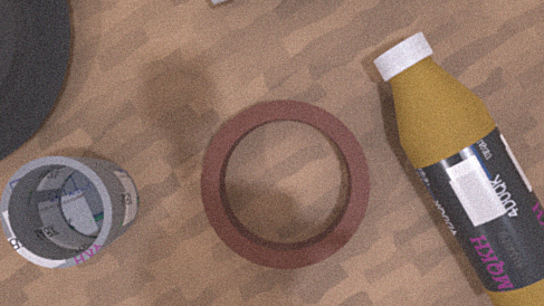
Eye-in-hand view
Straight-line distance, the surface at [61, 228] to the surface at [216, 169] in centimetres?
10.2 cm.
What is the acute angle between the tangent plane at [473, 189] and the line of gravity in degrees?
70°.
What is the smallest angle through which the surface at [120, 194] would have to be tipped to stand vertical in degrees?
3°.
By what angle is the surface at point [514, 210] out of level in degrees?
10°.
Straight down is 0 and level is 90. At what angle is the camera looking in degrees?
3°.
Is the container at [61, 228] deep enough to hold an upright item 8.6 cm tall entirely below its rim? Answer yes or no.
No.
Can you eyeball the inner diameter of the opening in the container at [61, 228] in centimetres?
5.0 cm.
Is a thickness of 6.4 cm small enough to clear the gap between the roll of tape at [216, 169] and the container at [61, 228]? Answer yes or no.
No.
